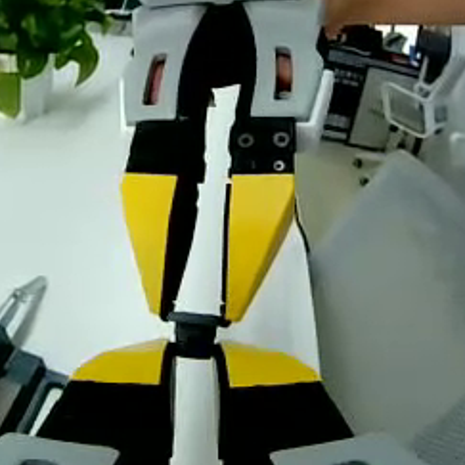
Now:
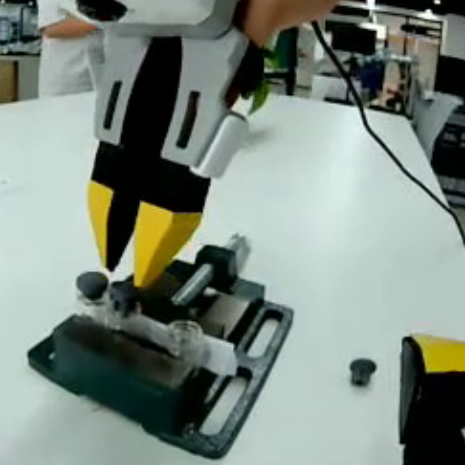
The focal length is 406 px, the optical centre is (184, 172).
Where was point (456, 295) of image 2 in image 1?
[285, 330]
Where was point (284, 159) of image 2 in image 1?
[116, 135]
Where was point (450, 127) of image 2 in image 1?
hidden
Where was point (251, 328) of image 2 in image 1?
[31, 410]
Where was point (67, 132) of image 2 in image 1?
out of view
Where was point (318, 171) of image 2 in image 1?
hidden
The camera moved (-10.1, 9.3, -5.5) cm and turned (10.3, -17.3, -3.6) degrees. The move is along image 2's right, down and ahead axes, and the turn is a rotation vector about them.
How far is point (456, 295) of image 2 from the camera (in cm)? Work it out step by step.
Same point in image 1: (285, 330)
Lens distortion: too large to triangulate
Depth by eye: about 34.6 cm
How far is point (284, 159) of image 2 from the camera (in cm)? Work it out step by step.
Same point in image 1: (116, 135)
Lens distortion: small
With the camera's turn undone = (116, 135) rotated by (-10.3, 17.3, 3.6) degrees = (240, 208)
Parallax in y = 208 - 159 = 49 px
Pixels from centre = 208 - 172 = 36 px
Depth = (focal length * move down - pixels from centre * move ahead) / parallax = (406 * 9.3 - 36 * (-5.5)) / 49 = (3775.8 - (-198)) / 49 = 3973.8 / 49 = 81.1 cm
